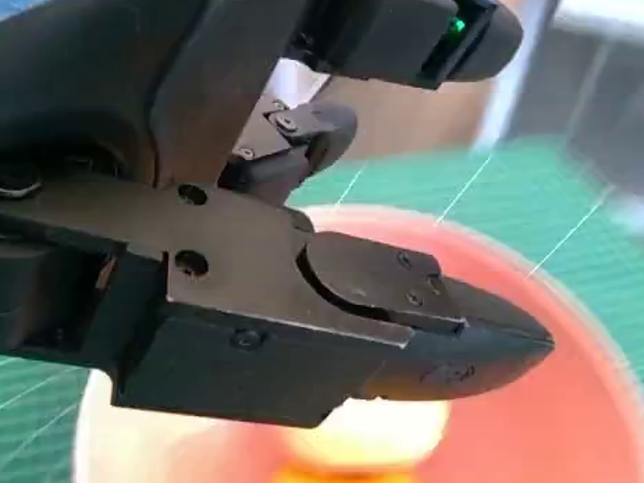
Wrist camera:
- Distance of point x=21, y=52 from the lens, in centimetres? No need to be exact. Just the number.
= 5
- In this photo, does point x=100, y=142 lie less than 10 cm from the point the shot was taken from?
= yes
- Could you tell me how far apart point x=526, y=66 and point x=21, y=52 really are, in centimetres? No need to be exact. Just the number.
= 118
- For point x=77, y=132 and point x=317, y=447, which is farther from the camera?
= point x=317, y=447
